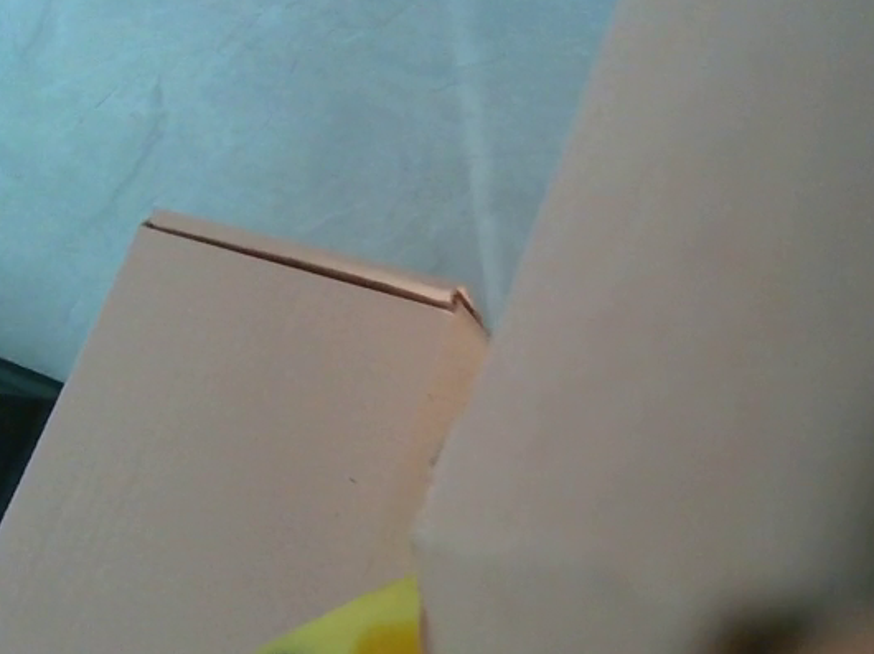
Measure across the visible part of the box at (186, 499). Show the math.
Real size ≈ 10.7 cm
Opposite edges: (38, 448), (404, 574)
Size in the image = sqrt((404 - 38)^2 + (574 - 448)^2) = 387 px
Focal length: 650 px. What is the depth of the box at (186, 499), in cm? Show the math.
Depth = focal length * real size / size in the image = 650 * 10.7 / 387 = 18.0 cm
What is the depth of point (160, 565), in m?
0.17
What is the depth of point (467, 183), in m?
0.23
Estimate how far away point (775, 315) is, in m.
0.14
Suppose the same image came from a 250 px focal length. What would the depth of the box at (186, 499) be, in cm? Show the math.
Depth = focal length * real size / size in the image = 250 * 10.7 / 387 = 6.9 cm
